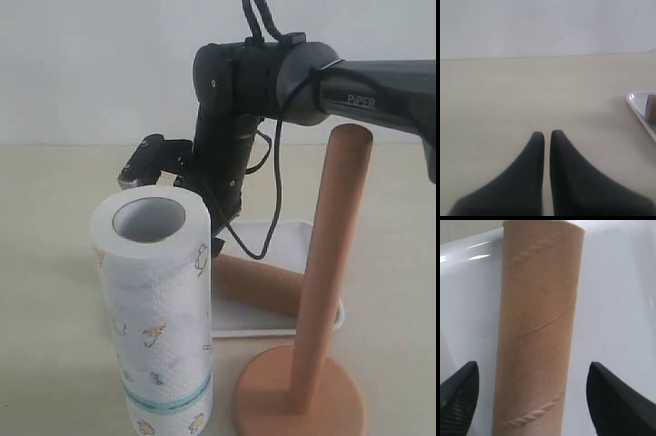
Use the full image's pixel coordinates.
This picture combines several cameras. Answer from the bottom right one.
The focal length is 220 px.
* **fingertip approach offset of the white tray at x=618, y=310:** 6.4 centimeters.
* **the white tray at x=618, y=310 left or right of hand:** Right.
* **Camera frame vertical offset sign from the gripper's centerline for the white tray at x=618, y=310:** Up.
